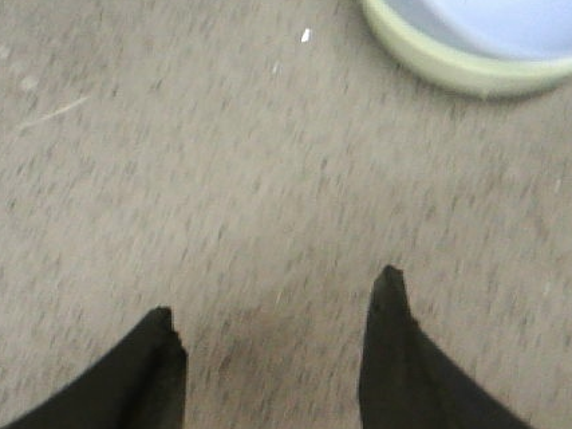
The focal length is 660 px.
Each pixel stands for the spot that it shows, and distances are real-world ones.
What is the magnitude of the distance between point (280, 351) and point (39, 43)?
0.635ft

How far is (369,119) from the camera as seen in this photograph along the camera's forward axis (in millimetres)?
314

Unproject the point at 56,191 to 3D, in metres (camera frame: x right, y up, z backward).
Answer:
(-0.105, 0.011, -0.303)

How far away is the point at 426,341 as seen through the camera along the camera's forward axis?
4.09 inches

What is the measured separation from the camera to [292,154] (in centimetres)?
30.8

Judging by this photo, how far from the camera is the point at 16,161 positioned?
30.8 cm

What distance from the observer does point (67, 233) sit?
29.6 centimetres

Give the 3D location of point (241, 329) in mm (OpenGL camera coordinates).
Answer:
(-19, -49, -281)

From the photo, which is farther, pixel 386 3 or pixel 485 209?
pixel 485 209

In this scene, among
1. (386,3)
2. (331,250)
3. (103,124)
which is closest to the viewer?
(386,3)

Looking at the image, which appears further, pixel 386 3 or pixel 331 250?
pixel 331 250

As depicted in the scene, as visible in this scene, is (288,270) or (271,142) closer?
(288,270)

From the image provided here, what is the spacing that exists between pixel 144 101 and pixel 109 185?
0.046m

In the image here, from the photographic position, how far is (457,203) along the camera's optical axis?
0.299 m

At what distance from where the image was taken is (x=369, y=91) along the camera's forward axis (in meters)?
0.319

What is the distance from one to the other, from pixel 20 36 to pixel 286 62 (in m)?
0.133

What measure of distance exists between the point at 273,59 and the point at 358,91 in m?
0.045

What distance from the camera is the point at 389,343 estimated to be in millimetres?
102

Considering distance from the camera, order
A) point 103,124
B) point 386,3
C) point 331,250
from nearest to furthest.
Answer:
1. point 386,3
2. point 331,250
3. point 103,124

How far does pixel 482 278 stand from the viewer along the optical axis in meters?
0.287

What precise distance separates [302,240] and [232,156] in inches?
2.07

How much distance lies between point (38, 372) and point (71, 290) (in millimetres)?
36

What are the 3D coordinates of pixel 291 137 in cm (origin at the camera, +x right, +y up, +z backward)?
(0.3, 3.6, -31.2)
